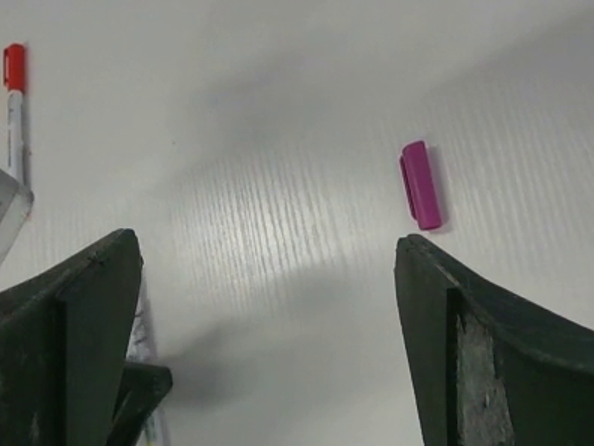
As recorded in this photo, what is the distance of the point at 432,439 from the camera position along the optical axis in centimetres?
11.6

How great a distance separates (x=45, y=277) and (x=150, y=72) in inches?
11.72

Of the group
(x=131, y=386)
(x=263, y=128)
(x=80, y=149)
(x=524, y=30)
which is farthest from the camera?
(x=80, y=149)

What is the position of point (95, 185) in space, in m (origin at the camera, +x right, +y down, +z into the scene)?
(-0.135, -0.025, 0.391)

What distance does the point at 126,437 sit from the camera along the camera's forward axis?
11.95 inches

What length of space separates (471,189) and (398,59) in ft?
0.262

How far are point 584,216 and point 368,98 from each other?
0.391ft

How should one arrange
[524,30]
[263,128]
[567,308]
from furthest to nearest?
[263,128] > [524,30] > [567,308]

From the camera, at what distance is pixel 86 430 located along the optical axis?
0.111 metres

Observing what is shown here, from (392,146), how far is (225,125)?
0.346ft

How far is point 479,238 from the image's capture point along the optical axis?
27.2 cm

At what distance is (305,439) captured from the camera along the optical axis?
11.71 inches

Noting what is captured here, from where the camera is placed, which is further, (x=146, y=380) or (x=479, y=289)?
(x=146, y=380)

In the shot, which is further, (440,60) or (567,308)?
(440,60)

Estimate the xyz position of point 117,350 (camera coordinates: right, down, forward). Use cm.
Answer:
(-3.9, 2.8, 13.0)

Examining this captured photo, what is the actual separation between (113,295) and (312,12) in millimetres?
251

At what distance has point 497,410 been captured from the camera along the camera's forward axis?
8.1 cm

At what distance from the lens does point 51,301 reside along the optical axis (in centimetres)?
9.7

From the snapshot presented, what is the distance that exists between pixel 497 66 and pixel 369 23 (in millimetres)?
74

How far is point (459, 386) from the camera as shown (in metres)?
0.098

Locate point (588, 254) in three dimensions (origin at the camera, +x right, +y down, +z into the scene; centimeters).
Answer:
(12.3, 1.3, 25.0)

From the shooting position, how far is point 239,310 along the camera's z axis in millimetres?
325

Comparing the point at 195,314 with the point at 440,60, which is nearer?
the point at 440,60
